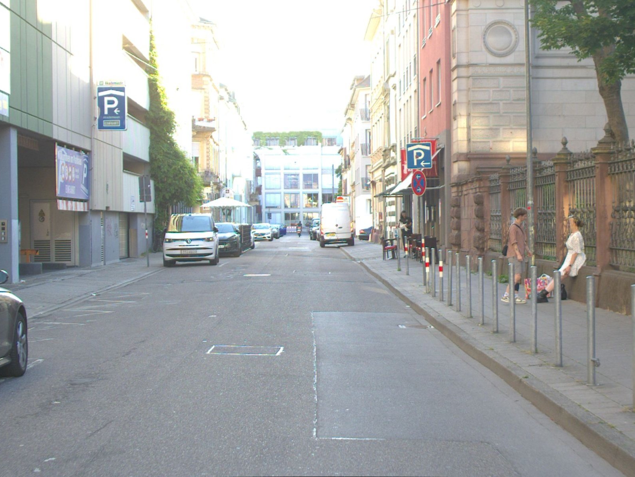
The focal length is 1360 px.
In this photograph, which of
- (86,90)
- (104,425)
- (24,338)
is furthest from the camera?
(86,90)

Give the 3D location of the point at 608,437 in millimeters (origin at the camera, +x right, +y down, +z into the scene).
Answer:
(2035, 1385, 9517)

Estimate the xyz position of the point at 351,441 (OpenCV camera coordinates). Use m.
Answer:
(0.25, 1.44, 9.71)

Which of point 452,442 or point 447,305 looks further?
point 447,305

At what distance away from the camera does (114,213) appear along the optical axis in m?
50.0

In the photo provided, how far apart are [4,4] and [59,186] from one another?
1528cm

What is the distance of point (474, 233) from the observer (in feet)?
131

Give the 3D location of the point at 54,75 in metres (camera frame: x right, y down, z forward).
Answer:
(-7.34, -4.52, 37.93)

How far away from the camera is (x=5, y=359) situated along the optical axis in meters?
12.8

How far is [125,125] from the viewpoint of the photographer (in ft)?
154

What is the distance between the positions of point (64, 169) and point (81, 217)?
5.76ft

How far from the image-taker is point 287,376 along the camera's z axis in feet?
45.3

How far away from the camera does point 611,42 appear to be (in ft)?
70.4

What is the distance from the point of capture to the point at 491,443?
9.79m

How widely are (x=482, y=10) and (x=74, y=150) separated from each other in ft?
42.5

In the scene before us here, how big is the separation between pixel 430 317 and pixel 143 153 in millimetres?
36584

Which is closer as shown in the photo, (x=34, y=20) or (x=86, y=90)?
(x=34, y=20)

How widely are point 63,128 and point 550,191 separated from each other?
16.8 m

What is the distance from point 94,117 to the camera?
44713mm

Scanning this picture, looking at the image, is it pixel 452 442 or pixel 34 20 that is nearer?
pixel 452 442

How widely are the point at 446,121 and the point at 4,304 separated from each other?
114 feet

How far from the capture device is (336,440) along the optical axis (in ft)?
32.1

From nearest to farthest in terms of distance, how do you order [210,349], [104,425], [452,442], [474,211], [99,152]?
[452,442]
[104,425]
[210,349]
[474,211]
[99,152]
